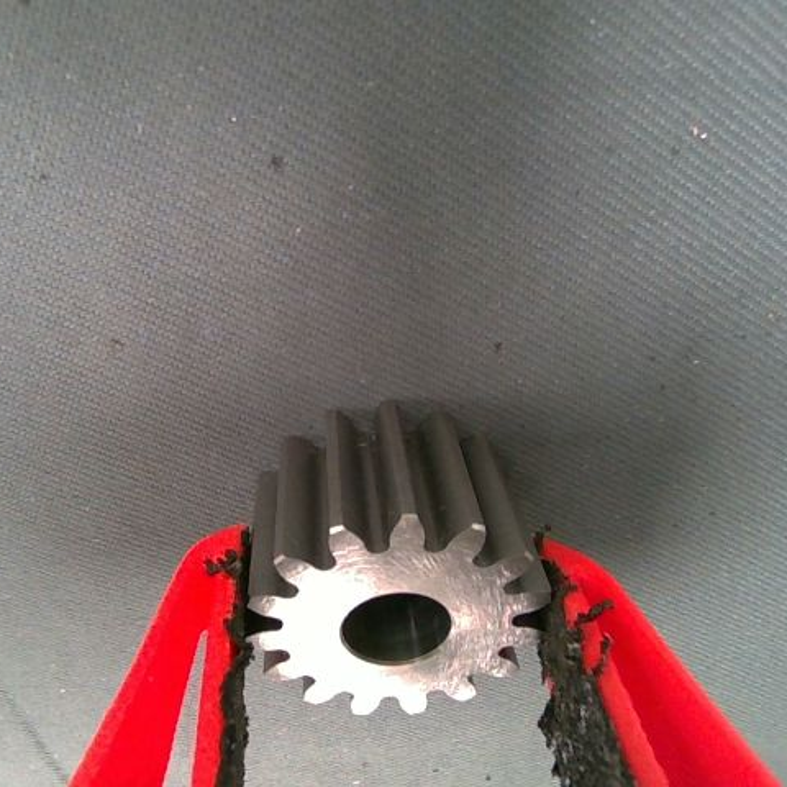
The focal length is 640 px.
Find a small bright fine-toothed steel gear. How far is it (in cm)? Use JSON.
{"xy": [397, 569], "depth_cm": 8.0}
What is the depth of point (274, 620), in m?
0.087
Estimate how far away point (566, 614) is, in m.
0.079
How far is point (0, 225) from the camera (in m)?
0.083
